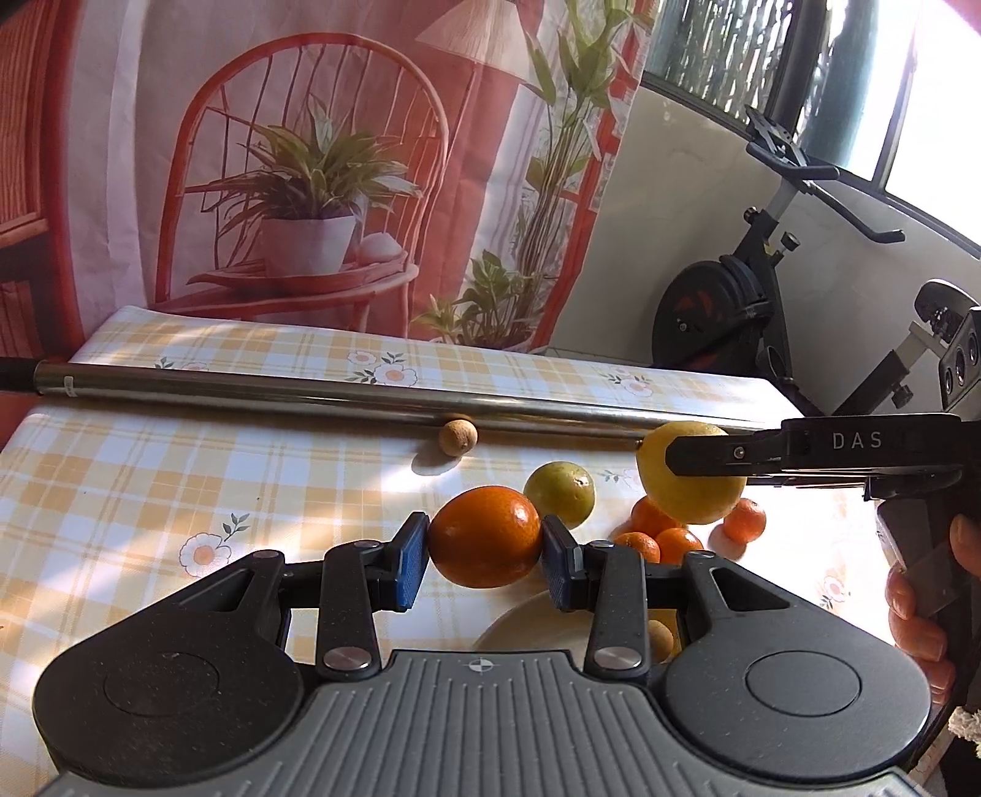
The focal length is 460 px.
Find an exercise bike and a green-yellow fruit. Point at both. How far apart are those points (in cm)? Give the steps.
Exercise bike: pixel (729, 306), depth ~ 114.4 cm
Green-yellow fruit: pixel (562, 493), depth ~ 27.8 cm
Difference across the image ~ 74.5 cm
Depth difference = 114.4 - 27.8 = 86.6 cm
Total distance = sqrt(difference across the image**2 + depth difference**2) = sqrt(74.5**2 + 86.6**2) = 114.2 cm
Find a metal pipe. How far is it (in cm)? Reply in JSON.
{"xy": [276, 395], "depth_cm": 30.5}
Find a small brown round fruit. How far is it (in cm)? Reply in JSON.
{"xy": [457, 437], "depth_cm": 32.1}
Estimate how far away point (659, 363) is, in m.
1.439
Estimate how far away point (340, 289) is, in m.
0.629
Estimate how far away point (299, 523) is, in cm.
25.1
